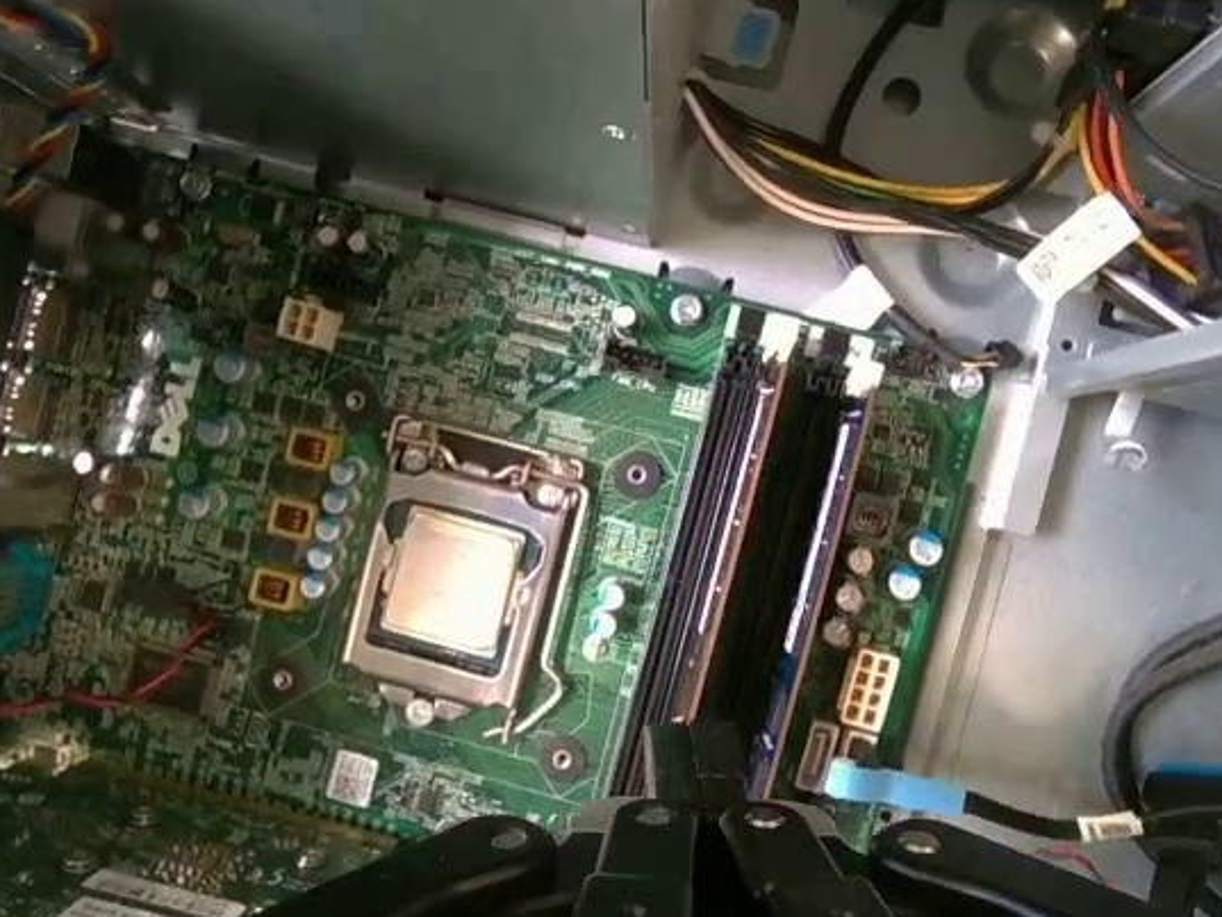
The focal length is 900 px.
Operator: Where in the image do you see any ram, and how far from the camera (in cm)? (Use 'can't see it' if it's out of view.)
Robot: (x=733, y=533), 19.7 centimetres
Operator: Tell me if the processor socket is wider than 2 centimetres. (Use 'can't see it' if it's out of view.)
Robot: Yes
